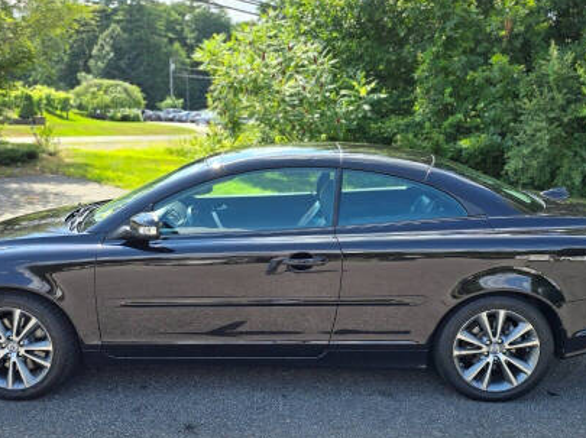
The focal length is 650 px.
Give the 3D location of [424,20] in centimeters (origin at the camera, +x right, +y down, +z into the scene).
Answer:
(240, -361, 1200)

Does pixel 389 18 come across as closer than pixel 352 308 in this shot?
No

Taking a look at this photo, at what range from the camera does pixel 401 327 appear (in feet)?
12.2

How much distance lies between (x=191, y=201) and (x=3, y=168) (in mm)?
11740

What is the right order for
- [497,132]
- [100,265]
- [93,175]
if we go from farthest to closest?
[93,175] > [497,132] > [100,265]

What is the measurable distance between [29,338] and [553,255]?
3.04m

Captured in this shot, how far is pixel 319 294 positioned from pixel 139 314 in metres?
1.03

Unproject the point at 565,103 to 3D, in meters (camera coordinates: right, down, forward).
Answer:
(4.21, -1.78, 10.12)

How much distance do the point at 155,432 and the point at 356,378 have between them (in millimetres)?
1362

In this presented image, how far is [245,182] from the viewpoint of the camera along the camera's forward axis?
390 cm

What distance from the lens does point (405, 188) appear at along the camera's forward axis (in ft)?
12.7

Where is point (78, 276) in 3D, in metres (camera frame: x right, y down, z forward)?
(-1.21, 0.33, 3.65)

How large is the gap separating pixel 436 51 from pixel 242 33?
11.0 feet

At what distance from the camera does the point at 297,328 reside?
12.1ft

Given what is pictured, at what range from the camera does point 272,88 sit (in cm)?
1027

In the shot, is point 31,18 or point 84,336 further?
point 31,18

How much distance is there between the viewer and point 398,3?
12.2 metres

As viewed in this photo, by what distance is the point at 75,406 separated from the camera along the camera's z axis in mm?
3636

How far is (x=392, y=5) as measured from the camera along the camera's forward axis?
478 inches

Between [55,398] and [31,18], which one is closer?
[55,398]

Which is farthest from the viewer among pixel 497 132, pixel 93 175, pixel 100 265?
pixel 93 175

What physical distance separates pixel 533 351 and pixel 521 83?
772 cm

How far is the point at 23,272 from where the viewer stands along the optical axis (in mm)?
3648
